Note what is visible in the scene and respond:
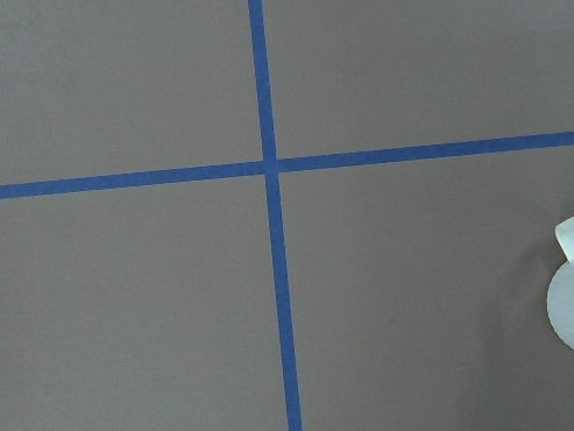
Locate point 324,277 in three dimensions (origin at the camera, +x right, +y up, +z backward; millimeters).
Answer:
(27, -45, -392)

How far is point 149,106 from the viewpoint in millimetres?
403

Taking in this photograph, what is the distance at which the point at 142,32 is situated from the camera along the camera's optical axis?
1.331 feet

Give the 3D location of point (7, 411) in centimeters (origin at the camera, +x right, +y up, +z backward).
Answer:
(-20.0, -14.1, -39.9)

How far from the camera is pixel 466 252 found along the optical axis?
388 millimetres

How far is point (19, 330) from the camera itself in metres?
0.401

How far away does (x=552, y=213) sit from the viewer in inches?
15.19

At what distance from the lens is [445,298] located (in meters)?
0.387

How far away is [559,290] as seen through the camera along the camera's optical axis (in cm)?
36.6

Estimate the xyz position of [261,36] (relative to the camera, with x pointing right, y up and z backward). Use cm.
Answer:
(-1.9, 13.2, -40.1)

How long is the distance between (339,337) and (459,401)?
0.320 feet

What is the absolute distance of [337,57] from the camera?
39.8 cm

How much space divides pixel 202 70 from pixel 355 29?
4.62 inches

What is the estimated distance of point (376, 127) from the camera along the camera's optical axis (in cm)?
39.4

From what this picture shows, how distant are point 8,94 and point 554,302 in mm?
422

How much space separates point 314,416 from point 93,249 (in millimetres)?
200

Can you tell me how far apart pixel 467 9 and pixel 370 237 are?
0.602ft

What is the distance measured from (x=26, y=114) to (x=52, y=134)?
0.082 feet
